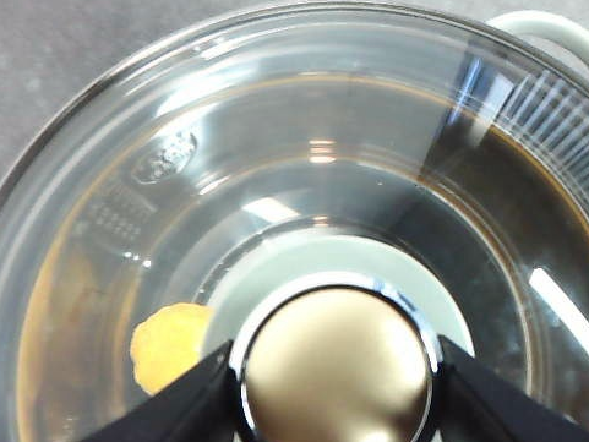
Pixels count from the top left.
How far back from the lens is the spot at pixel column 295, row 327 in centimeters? Roughly 10.9 centimetres
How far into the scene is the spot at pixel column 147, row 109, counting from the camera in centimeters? Roughly 17.6 centimetres
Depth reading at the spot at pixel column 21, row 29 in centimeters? Roughly 34.5 centimetres
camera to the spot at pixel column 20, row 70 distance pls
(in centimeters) Roughly 34.1 centimetres
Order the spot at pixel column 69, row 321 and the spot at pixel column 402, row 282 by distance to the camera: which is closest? The spot at pixel column 402, row 282
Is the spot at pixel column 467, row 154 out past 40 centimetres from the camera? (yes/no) No
